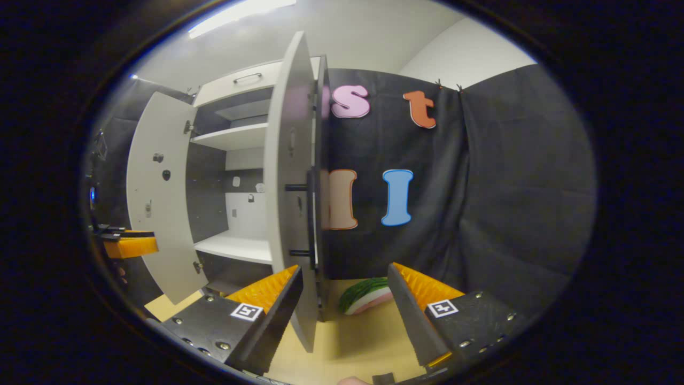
Query: In this image, is the point at (271, 131) over 12 cm away from the camera? Answer yes or no.
Result: yes
Query: For this photo, is the point at (365, 159) or the point at (436, 286) closer to the camera?
Result: the point at (436, 286)
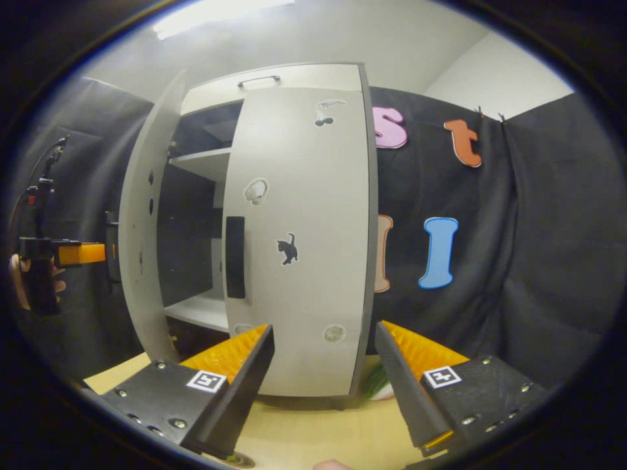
Query: In this image, is the point at (217, 314) over 100 cm away from the camera? Answer yes or no.
Result: no
Query: For this photo, is the point at (360, 222) or the point at (416, 385) closer to the camera?
Result: the point at (416, 385)
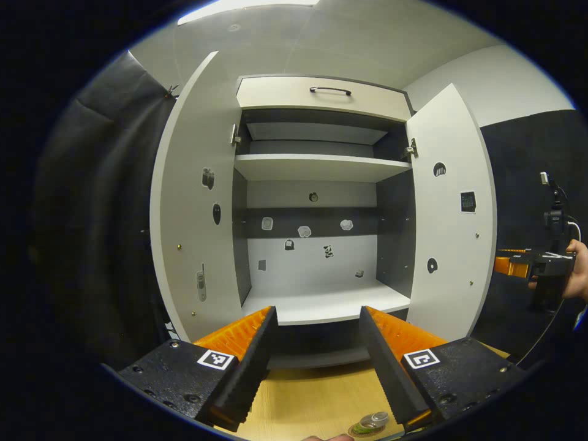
Query: In this image, is the open cabinet at (323, 300) over 93 cm away from the camera? Answer yes or no.
Result: no
Query: For this photo, is the point at (281, 291) or the point at (321, 115) closer to the camera?
Result: the point at (321, 115)
